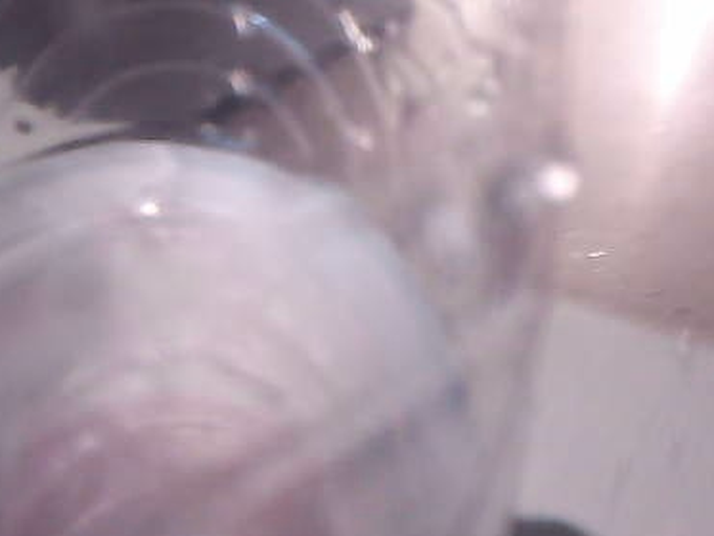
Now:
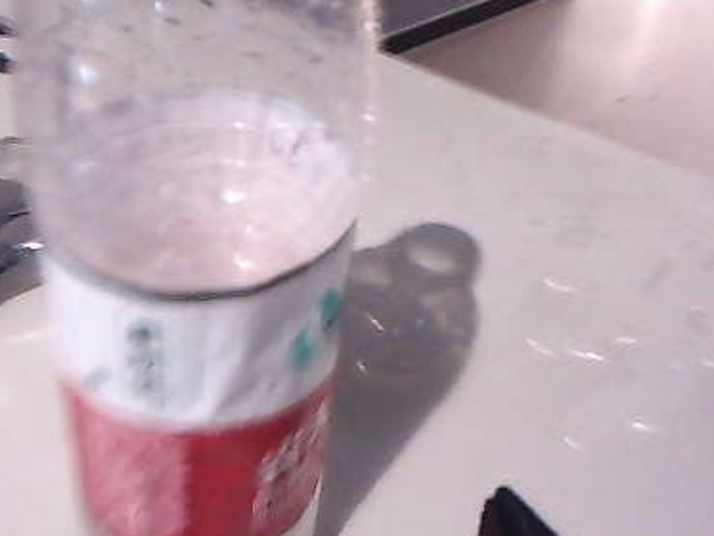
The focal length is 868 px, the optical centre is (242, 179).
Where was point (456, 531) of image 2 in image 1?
out of view
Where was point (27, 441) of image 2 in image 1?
out of view
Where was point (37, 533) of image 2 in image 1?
out of view
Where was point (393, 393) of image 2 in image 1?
out of view
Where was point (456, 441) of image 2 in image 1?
out of view
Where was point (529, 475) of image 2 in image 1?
out of view
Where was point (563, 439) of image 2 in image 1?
out of view
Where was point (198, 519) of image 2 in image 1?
out of view
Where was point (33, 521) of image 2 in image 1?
out of view
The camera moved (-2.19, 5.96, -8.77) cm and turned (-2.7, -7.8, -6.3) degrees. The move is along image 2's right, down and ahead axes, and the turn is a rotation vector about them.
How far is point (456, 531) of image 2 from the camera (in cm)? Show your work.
Same point in image 1: out of view, so can't triangulate
Depth by eye ≈ 25.4 cm
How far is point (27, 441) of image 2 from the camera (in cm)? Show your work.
Same point in image 1: out of view, so can't triangulate
Depth by eye ≈ 27.2 cm
